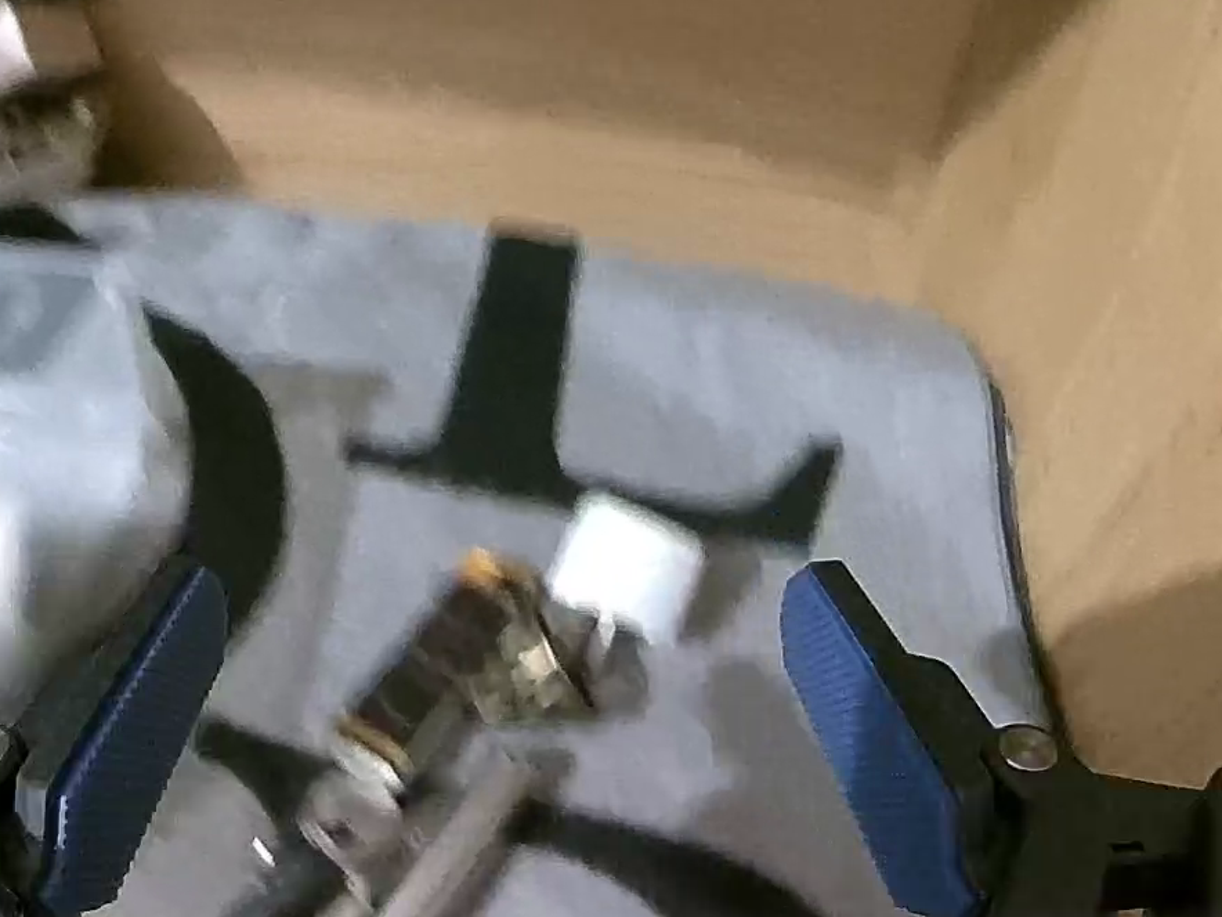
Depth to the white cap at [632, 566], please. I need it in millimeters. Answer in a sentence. In camera coordinates, the white cap at [632, 566] has a depth of 226 mm.
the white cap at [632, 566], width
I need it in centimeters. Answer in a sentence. The width of the white cap at [632, 566] is 4.0 cm.
